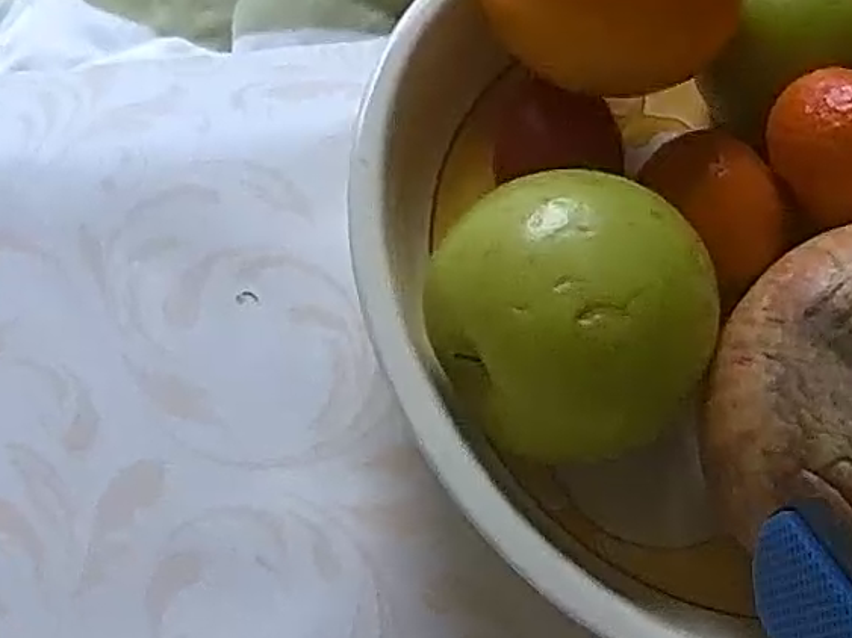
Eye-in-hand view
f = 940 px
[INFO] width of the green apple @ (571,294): 5.0 cm
